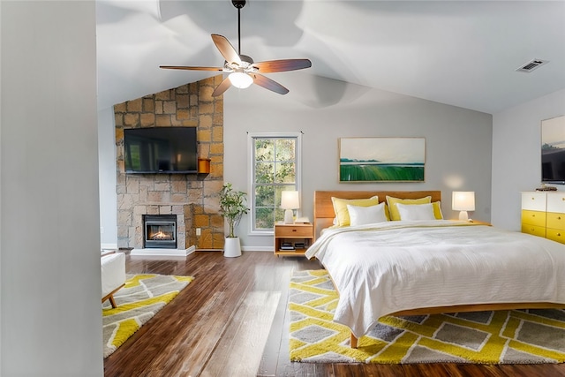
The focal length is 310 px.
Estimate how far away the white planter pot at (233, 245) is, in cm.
510.5
